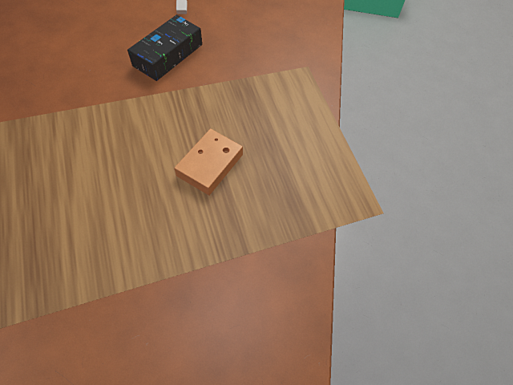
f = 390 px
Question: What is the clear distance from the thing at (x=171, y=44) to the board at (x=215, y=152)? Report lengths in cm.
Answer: 11.9

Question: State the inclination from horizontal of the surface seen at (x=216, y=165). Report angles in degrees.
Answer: 0

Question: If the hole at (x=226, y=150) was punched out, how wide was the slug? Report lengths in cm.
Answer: 0.8

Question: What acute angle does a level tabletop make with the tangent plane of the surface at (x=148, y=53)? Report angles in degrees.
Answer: 0

